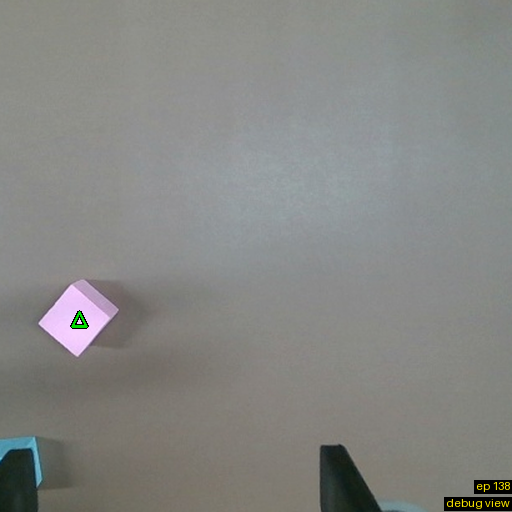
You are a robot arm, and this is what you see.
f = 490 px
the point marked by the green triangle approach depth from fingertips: 385mm.
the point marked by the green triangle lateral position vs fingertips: Left by 136mm.
